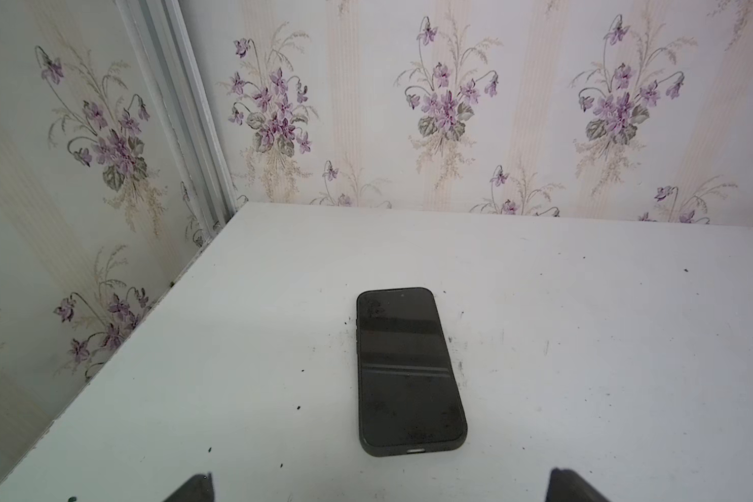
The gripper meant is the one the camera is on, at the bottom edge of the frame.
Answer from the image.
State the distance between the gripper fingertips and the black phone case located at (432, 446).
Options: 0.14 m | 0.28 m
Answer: 0.14 m
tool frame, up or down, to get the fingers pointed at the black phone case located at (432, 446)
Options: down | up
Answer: down
